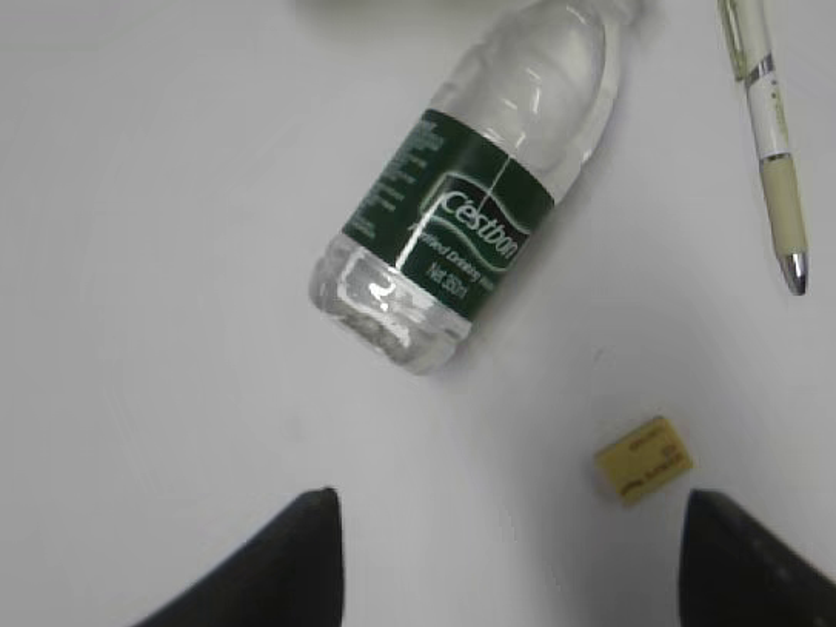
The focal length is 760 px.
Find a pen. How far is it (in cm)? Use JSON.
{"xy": [747, 37], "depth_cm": 30.1}
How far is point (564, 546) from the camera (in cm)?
30.2
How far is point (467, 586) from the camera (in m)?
0.303
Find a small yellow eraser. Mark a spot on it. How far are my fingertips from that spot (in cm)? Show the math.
Where the fingertips would meet: at (510, 566), depth ≈ 12.0 cm
Small yellow eraser: at (648, 458), depth ≈ 29.1 cm
Forward = object depth − fingertip depth = 29.1 − 12.0 = 17.1 cm
Right of the fingertips ≈ 5.7 cm
Down from the fingertips ≈ 0.9 cm
Total distance = √(forward² + right² + down²) = √(17.1² + 5.7² + 0.9²) = 18.0 cm
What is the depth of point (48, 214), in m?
0.319
